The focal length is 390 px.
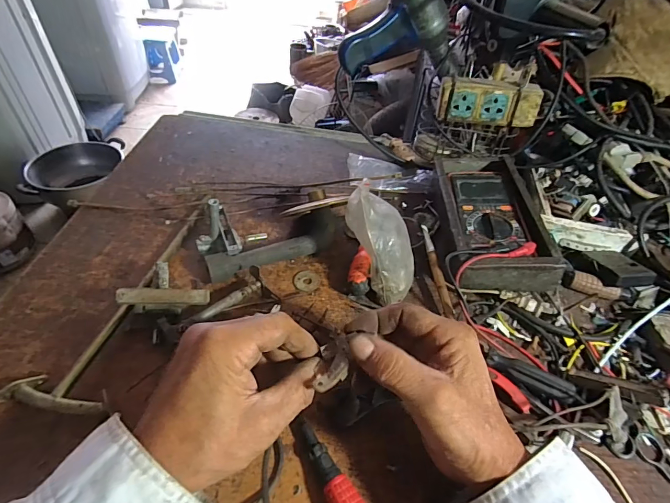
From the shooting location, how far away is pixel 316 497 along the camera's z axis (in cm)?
29.2

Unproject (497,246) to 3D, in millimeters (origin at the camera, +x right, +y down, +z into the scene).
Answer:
(183, -6, 434)

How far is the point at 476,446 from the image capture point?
234 millimetres

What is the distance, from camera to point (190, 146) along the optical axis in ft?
1.90

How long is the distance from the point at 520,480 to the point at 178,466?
19.5 centimetres

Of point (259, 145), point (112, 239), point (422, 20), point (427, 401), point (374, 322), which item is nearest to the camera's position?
point (427, 401)

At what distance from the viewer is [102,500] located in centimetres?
20.4

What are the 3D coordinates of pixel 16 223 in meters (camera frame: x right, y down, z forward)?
(-1.039, -0.093, 1.310)

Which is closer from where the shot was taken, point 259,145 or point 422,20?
point 422,20

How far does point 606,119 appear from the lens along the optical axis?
0.53m

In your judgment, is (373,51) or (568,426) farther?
(373,51)

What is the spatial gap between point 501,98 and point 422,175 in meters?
0.15

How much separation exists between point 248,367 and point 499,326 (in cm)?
28.1

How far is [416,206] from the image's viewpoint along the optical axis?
1.760ft

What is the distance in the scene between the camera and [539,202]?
0.52 meters

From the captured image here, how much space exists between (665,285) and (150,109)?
8.132 feet

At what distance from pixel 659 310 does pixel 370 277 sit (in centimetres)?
31.6

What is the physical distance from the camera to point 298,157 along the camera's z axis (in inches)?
23.27

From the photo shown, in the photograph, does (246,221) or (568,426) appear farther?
(246,221)

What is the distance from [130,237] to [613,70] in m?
0.68

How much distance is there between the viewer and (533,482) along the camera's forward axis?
9.04 inches

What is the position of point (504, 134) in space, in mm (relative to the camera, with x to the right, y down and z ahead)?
(260, -180, 583)

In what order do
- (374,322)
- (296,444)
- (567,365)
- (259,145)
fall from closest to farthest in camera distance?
1. (374,322)
2. (296,444)
3. (567,365)
4. (259,145)
